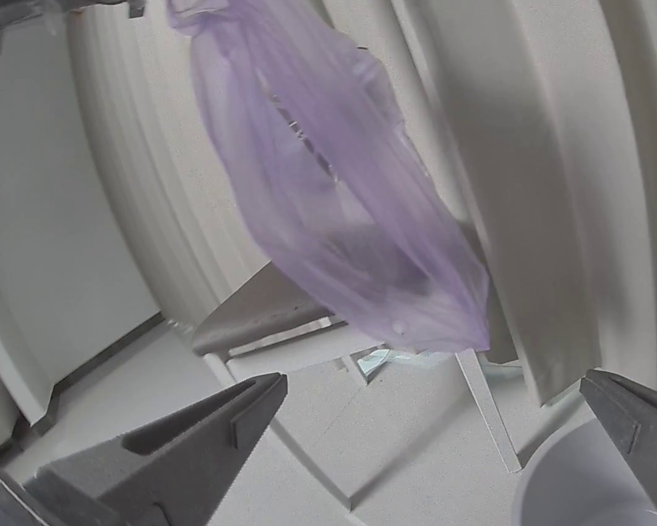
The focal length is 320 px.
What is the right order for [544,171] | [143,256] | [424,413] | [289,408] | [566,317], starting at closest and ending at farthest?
1. [544,171]
2. [566,317]
3. [424,413]
4. [289,408]
5. [143,256]

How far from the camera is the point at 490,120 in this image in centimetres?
35.8

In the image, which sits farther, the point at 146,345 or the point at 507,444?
the point at 146,345

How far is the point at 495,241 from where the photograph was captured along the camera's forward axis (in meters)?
0.416

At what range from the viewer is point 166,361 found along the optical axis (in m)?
1.894

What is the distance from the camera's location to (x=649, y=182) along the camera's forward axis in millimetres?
236

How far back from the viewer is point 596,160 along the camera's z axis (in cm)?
29.1

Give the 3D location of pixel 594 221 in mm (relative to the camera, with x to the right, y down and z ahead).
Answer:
(368, -50, 343)

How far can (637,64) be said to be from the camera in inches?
7.77

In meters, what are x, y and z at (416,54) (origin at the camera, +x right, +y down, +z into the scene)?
(0.100, -0.270, 0.350)

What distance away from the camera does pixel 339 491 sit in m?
0.570

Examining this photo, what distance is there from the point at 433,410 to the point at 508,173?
0.570m

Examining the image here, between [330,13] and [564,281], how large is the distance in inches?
28.41

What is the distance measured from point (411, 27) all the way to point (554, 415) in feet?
2.332

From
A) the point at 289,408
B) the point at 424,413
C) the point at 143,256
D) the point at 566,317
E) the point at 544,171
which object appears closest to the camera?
the point at 544,171

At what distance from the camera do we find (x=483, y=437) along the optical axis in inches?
21.82

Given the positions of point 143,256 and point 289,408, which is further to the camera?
point 143,256

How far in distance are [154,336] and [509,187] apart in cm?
278.3

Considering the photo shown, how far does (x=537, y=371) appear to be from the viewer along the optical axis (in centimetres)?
49.0

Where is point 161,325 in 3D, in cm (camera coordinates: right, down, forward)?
(-138.2, 51.6, 261.6)

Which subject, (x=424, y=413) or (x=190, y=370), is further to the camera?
(x=190, y=370)

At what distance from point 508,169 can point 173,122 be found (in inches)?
39.19

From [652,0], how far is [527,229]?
1.139ft
